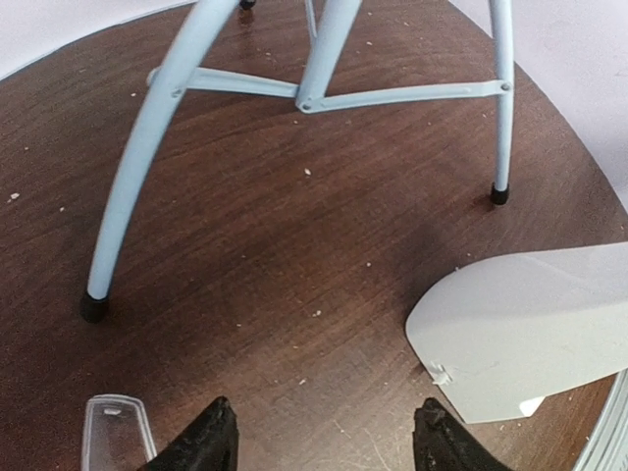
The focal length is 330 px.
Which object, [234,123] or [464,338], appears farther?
[234,123]

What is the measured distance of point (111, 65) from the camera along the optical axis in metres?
0.253

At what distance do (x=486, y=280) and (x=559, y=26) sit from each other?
0.600 m

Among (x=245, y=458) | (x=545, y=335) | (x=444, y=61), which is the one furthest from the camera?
(x=444, y=61)

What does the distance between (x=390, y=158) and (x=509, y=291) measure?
170 mm

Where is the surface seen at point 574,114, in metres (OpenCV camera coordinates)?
(0.462, -0.240, 0.451)

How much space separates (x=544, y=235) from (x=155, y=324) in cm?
39.2

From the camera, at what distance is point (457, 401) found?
219 millimetres

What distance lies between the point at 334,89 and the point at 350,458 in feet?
1.062

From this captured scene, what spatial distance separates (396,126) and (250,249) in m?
0.194

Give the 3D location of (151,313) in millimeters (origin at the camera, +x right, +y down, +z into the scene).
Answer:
(-112, 45, 195)

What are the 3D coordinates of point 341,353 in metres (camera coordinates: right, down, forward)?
(0.014, 0.075, 0.220)

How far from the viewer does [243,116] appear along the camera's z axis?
0.879ft

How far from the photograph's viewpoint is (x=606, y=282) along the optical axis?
11.6 cm

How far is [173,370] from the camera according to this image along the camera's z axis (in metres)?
0.186

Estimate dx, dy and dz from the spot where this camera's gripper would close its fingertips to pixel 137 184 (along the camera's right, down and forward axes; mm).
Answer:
(-84, -80, 38)

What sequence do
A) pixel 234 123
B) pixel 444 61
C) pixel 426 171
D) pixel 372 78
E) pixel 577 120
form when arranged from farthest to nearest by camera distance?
1. pixel 577 120
2. pixel 444 61
3. pixel 372 78
4. pixel 426 171
5. pixel 234 123

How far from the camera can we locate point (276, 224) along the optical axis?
0.241 m

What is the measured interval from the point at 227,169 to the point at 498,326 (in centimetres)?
21.8

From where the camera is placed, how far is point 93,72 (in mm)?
245

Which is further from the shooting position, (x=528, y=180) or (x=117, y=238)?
(x=528, y=180)

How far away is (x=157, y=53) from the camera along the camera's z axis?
0.890ft

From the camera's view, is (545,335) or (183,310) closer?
(545,335)

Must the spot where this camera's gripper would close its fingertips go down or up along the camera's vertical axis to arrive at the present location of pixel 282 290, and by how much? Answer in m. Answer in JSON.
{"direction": "up", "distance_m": 0.022}

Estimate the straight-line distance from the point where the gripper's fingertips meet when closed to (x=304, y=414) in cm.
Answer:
12.1

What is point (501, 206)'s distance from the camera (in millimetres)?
315

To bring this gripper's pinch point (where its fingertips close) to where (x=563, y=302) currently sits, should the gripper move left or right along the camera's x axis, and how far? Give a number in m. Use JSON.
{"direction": "right", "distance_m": 0.119}
